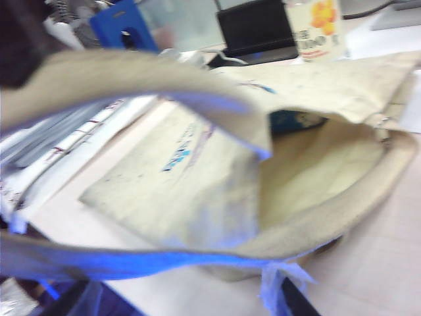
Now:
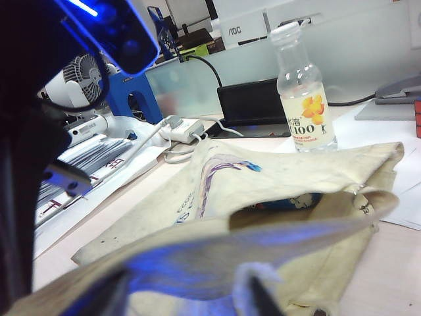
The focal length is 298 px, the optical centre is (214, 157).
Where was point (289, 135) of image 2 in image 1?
[297, 55]
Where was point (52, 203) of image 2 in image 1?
[55, 150]
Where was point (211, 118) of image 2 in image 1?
[212, 50]
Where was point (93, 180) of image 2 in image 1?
[93, 124]
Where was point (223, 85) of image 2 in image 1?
[223, 8]
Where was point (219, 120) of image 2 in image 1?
[220, 51]
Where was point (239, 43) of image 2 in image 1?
out of view
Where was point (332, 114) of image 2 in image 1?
[345, 26]
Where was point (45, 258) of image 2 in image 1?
[55, 201]
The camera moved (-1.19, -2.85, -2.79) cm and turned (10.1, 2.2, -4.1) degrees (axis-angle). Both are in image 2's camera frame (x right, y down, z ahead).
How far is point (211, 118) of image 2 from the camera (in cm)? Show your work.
In image 1: (212, 50)
Lens distortion: small
Corrected for the turn = (212, 50) rotated by (-10.1, -2.2, 4.1) degrees = (206, 106)
Parallax in y = 106 − 118 = -12 px
Pixels from centre = 106 − 157 = -51 px
Depth = (focal length × move down − pixels from centre × move ahead) ÷ parallax = (298 × (-2.85) − (-51) × (-2.79)) ÷ (-12) = (-849.3 − 142.29) ÷ (-12) = -991.59 ÷ (-12) = 82.6 cm
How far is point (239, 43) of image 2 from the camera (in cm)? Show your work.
In image 1: out of view, so can't triangulate
Depth ≈ 97.8 cm
